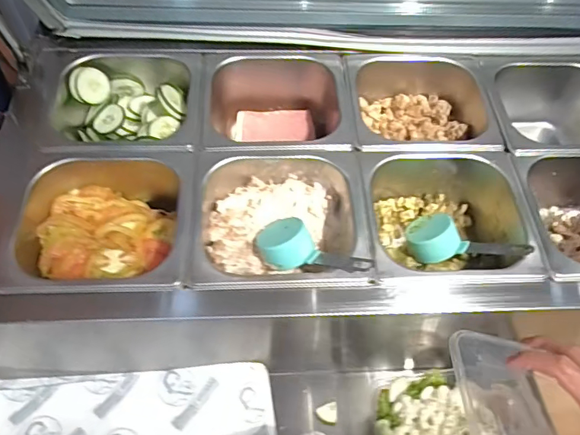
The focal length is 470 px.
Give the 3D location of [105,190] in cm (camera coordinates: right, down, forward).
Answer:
(-21.3, -3.1, 54.3)

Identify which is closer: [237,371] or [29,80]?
[237,371]

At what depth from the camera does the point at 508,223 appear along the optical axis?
513 millimetres

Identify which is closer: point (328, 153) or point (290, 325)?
point (328, 153)

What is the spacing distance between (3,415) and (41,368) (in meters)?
0.060

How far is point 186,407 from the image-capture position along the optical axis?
19.96 inches

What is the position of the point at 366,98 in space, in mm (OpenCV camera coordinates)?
(107, -167, 664)

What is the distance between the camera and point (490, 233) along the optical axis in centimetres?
55.0

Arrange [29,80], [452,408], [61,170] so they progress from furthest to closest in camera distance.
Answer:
1. [29,80]
2. [61,170]
3. [452,408]

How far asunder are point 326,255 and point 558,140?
0.405 meters

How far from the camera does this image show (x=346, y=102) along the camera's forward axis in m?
0.567

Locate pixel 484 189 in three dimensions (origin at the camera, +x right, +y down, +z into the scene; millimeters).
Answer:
(226, -32, 546)

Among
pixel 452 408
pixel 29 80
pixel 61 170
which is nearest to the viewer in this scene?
pixel 452 408

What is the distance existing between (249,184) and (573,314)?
0.433 metres

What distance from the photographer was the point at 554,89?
657mm

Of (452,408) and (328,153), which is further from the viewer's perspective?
(328,153)

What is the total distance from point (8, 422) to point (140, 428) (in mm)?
135

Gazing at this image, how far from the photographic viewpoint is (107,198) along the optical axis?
0.543m

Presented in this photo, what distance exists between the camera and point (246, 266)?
1.583 ft

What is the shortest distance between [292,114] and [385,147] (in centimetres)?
16.0

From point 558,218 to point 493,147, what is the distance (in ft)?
0.475

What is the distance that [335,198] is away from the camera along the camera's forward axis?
534 mm

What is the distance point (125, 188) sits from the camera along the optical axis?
551mm
